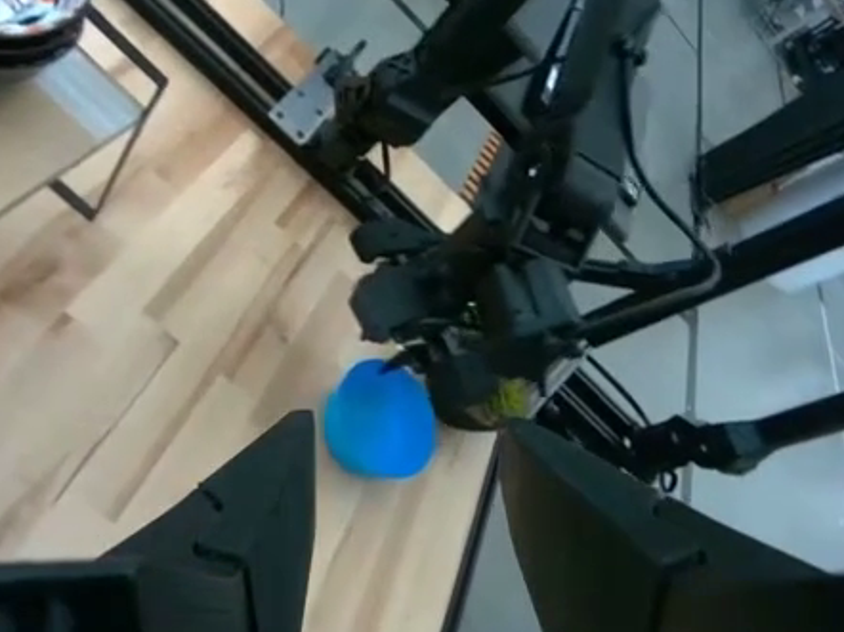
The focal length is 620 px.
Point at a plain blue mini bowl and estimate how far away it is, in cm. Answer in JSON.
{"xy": [379, 424], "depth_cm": 58.5}
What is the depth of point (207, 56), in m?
0.681
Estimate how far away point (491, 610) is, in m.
0.647
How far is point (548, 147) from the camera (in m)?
0.423
